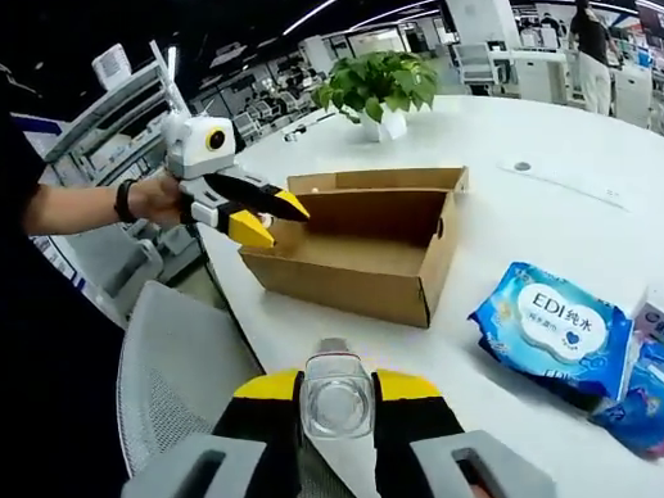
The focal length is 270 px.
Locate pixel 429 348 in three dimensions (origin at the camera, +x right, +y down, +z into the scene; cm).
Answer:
(10.8, 11.0, 27.2)

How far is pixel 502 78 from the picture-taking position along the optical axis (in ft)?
7.296

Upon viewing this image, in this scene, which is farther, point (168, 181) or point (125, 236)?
point (125, 236)

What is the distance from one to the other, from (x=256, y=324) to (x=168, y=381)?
0.180 metres

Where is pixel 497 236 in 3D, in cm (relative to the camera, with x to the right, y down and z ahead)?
(24.4, -1.9, 34.7)

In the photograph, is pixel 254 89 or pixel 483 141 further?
pixel 254 89

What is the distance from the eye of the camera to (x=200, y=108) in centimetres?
472.9

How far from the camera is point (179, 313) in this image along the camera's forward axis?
13.68 inches

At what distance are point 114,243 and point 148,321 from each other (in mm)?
2007

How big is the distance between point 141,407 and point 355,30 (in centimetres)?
696.4

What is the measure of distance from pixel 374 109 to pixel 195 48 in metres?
5.156

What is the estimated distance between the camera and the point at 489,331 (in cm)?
21.5

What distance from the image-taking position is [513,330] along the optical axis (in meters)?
0.208

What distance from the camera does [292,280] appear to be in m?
0.378

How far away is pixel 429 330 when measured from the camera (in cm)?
28.9

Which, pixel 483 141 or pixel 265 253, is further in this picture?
pixel 483 141

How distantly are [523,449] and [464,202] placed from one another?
0.398 m

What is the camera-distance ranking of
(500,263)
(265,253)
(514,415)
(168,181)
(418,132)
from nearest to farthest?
(514,415) < (168,181) < (500,263) < (265,253) < (418,132)

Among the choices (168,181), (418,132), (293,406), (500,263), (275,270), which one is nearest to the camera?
(293,406)

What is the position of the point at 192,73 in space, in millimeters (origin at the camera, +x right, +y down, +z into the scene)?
(-2975, -3717, 4282)

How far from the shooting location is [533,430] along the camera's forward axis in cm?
15.3

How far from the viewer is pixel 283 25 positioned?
4272 mm

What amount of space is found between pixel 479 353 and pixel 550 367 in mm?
87
